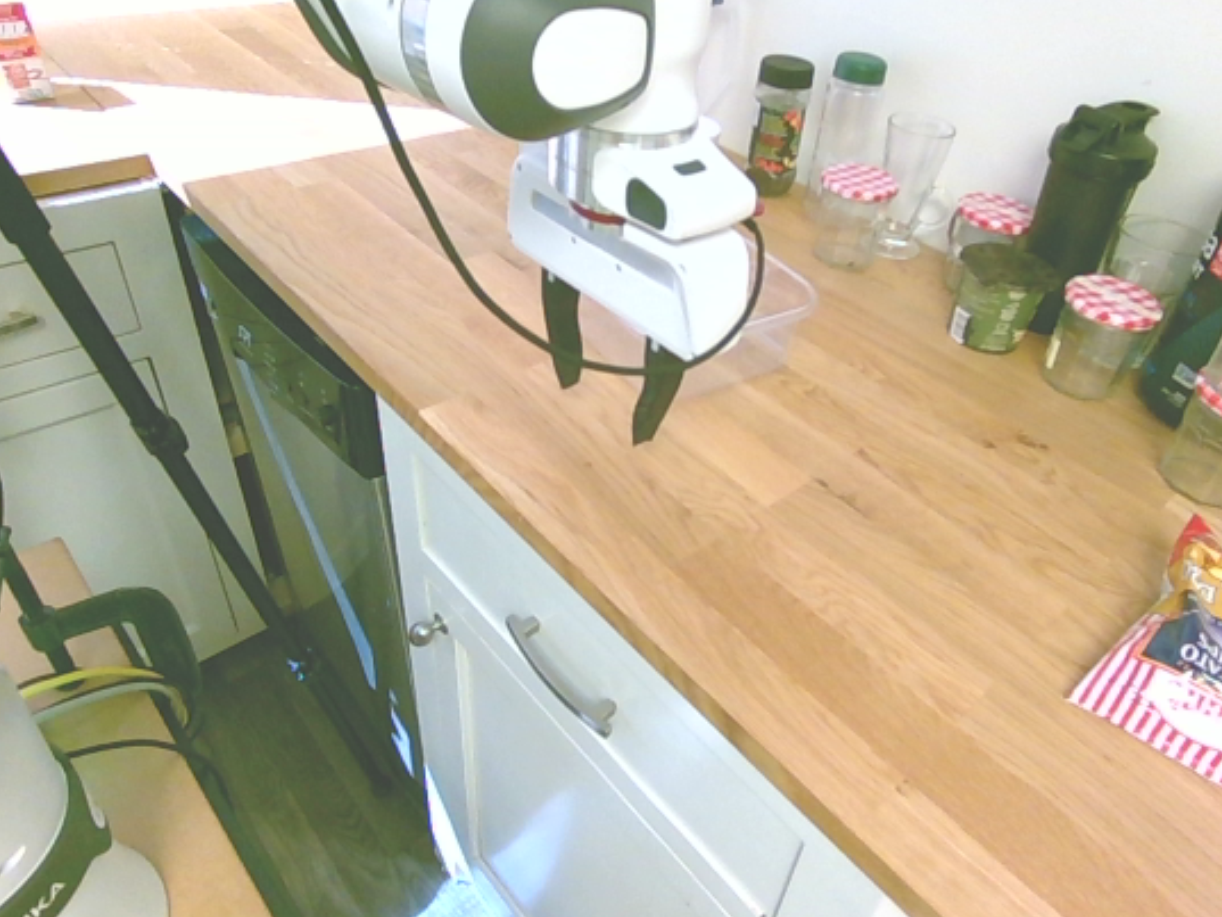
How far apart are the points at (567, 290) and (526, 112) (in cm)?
21.5
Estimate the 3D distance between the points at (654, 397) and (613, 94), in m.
0.211
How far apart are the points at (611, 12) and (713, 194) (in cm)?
11.4
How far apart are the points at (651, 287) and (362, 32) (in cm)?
20.2
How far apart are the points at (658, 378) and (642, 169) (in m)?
0.140
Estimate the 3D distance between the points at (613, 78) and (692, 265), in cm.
10.9
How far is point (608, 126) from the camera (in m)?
0.486
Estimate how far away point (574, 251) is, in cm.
57.5
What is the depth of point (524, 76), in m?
0.391
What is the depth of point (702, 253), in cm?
48.9
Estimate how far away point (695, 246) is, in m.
0.488
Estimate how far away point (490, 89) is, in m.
0.394
